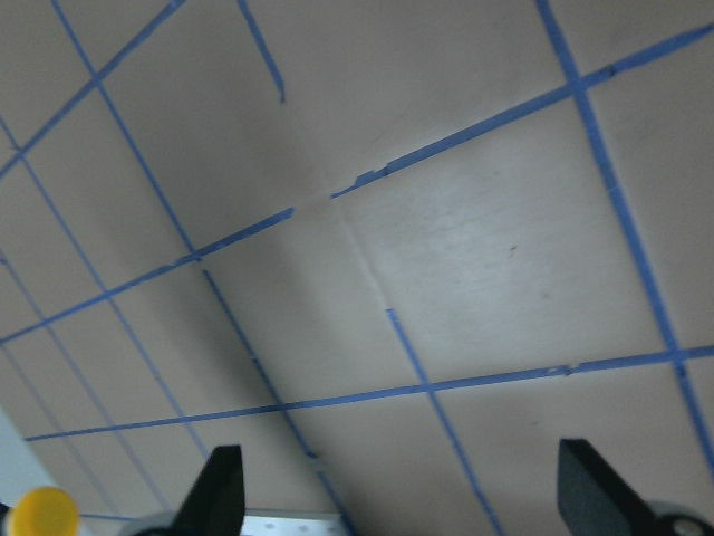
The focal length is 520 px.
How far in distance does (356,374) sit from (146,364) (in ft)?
1.33

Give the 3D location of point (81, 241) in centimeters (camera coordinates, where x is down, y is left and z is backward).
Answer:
(-4.0, 41.8, -78.2)

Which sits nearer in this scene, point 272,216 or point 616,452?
point 616,452

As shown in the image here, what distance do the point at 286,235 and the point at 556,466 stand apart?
1.250 feet

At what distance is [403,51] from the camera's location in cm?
43.8

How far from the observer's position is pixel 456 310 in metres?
0.52

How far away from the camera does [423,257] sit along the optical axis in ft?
1.68

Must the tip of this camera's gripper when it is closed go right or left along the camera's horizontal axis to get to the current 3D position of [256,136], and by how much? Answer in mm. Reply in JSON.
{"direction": "left", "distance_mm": 121}

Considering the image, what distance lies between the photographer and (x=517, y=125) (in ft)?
1.38

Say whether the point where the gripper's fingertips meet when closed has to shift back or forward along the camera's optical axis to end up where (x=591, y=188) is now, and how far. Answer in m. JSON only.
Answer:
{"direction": "forward", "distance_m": 0.253}

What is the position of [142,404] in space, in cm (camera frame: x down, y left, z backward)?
(23.9, 38.0, -90.8)

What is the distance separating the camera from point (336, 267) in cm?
57.0

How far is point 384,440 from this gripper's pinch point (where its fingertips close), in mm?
516

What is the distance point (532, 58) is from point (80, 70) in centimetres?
53.3

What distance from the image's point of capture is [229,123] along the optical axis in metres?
0.56

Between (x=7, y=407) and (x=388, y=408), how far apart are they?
1.07 metres

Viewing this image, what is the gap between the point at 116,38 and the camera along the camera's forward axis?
1.911ft

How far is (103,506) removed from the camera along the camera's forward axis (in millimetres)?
1200

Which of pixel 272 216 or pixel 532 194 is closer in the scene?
pixel 532 194

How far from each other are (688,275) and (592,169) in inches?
4.42

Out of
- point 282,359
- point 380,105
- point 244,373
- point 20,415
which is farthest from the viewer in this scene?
point 20,415

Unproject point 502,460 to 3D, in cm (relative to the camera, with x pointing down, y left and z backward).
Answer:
(21.3, -15.9, -57.4)

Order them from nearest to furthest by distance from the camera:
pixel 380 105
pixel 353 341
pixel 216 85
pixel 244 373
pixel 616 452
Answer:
pixel 380 105
pixel 616 452
pixel 216 85
pixel 353 341
pixel 244 373

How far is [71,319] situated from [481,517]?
0.73m

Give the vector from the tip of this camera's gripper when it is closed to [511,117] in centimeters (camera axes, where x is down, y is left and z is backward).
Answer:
(-17.9, -11.1, -25.9)

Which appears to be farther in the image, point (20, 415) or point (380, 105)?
point (20, 415)

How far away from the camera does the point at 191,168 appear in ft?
2.00
